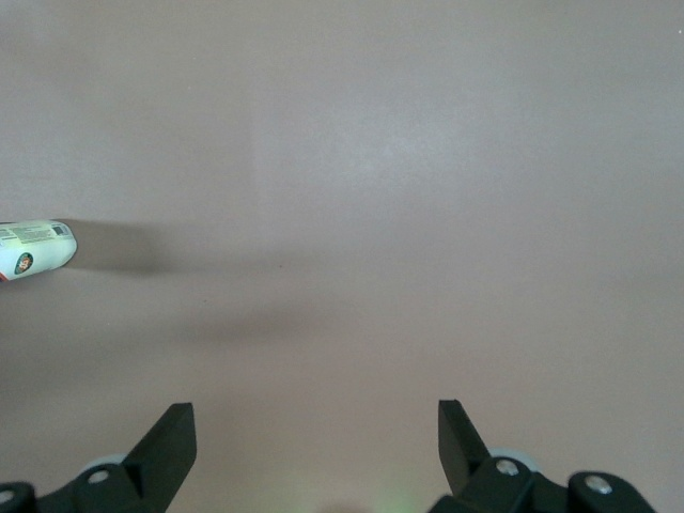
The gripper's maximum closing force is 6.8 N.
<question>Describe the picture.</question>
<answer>A mostly white cylindrical container with a printed label lies at the left edge of a plain greyish surface, with two black gripper fingers at the bottom.</answer>
<question>How far back from the lens is the surface at <44, 363>? Answer in a sentence.</question>
<answer>It's 64.5 centimeters away.</answer>
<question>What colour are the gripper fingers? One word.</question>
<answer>Black</answer>
<question>what is distance of the can near <31, 248> to the camera
Answer in a sentence.</question>
<answer>I'd say 51.1 centimeters.</answer>
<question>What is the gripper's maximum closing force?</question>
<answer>6.8 N</answer>
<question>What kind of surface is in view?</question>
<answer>It is a plain, smooth, greyish-beige surface with a slight sheen.</answer>
